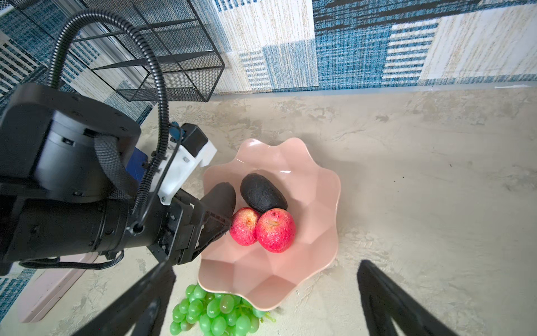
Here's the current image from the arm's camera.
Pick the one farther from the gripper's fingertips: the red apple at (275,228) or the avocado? The avocado.
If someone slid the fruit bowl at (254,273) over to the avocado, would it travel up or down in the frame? Up.
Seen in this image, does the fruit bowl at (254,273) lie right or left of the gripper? Left.
